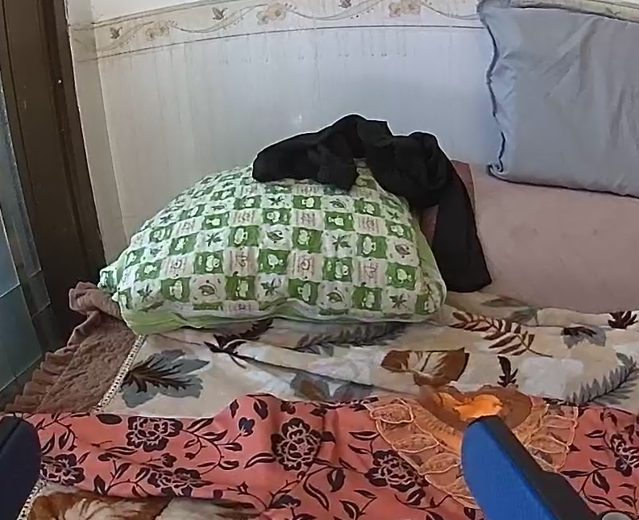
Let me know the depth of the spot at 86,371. about 668 millimetres
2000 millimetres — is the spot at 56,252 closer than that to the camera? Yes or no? yes
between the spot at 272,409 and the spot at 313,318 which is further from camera the spot at 313,318
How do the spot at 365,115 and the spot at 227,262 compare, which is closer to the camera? the spot at 227,262
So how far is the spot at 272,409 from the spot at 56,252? about 835 millimetres
